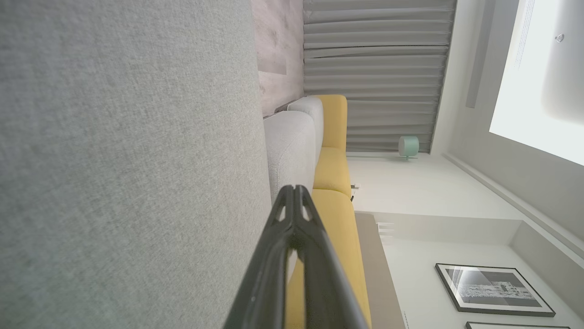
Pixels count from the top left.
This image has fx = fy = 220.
### Looking at this photo, what's the depth of pixel (411, 210)?
2.0m, roughly.

### I want to know how far pixel (453, 184) is from the camera.
Pixel (453, 184) sits about 2.5m away.

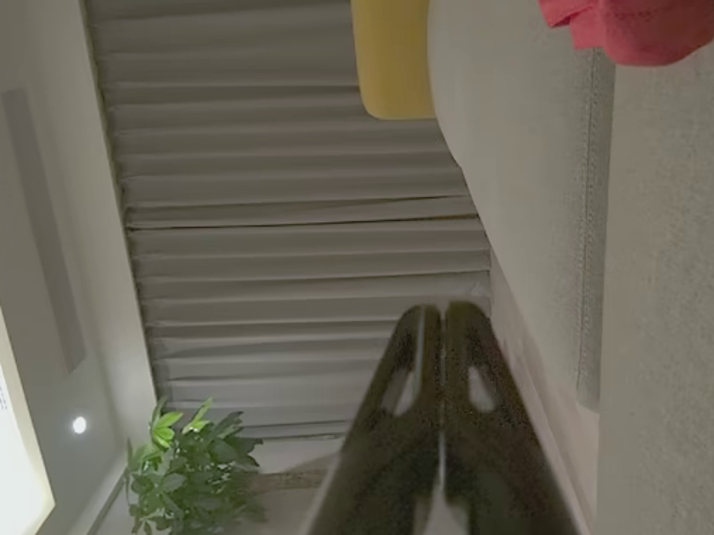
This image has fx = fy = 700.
### Looking at this photo, what's the depth of pixel (297, 410)?
4.3m, roughly.

### I want to know how far pixel (10, 51) is from the camera.
Pixel (10, 51) sits about 3.4m away.

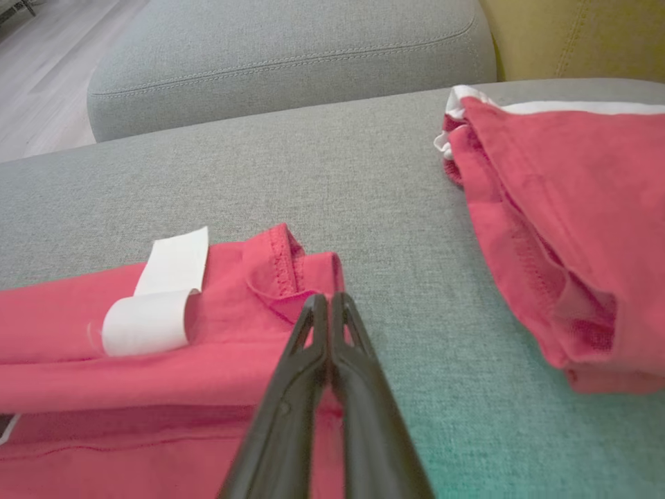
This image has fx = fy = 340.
### Looking at this photo, what's the depth of pixel (77, 40)?
1.7m, roughly.

### I want to know how far pixel (444, 481) is from the camera.
Pixel (444, 481) sits about 0.1m away.

